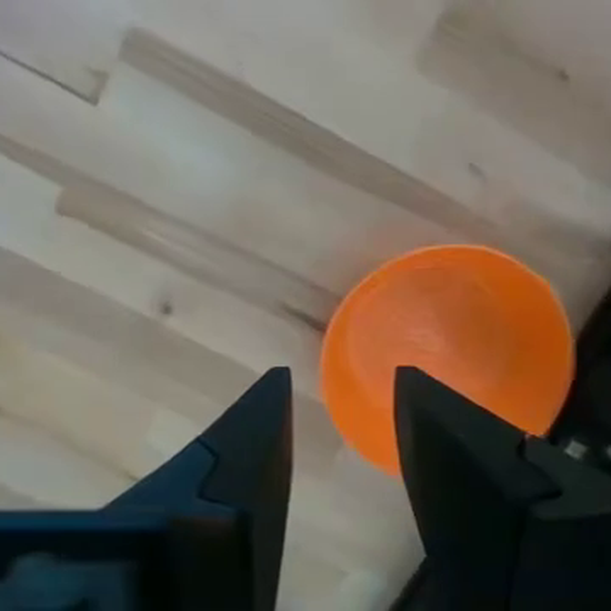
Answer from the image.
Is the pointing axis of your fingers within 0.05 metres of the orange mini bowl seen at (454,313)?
no

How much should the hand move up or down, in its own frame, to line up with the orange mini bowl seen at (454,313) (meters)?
0.052 metres down

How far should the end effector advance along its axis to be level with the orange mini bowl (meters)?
0.175 metres

